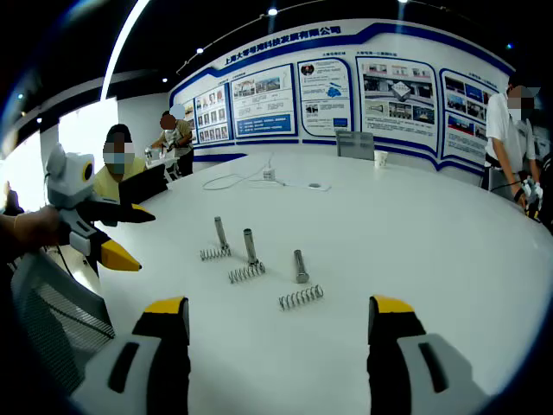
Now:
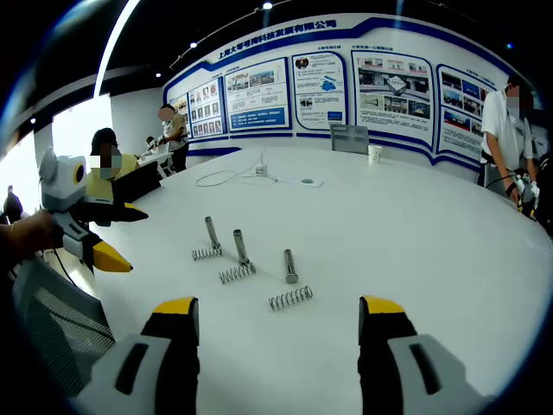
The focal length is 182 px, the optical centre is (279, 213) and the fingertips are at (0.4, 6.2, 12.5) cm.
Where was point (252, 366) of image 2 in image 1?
[261, 366]
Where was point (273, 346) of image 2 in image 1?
[283, 345]
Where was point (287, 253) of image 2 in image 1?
[297, 254]
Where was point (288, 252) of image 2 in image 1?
[298, 253]
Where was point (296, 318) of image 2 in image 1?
[306, 317]
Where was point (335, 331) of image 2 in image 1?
[345, 330]
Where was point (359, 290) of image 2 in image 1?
[368, 290]
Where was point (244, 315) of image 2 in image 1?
[253, 314]
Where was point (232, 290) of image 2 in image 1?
[241, 290]
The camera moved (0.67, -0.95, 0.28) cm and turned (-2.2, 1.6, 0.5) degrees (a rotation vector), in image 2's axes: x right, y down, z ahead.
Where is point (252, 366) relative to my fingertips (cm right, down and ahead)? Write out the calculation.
Match in image 1: (261, 366)
Lens distortion: too large to triangulate
Depth by eye ~ 13.0 cm
Right of the camera ~ -2.6 cm
Down from the camera ~ 14.9 cm
Offset = (right, down, depth) - fingertips = (-2.6, 14.9, 13.0) - (0.4, 6.2, 12.5) = (-3.0, 8.7, 0.5) cm
Between the fingers? no
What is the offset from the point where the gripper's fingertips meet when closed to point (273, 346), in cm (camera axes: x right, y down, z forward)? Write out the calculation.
Match in image 1: (283, 345)
Lens distortion: too large to triangulate
Depth by eye ~ 15.1 cm
Right of the camera ~ -0.7 cm
Down from the camera ~ 13.6 cm
Offset = (right, down, depth) - fingertips = (-0.7, 13.6, 15.1) - (0.4, 6.2, 12.5) = (-1.1, 7.4, 2.6) cm
Between the fingers? no
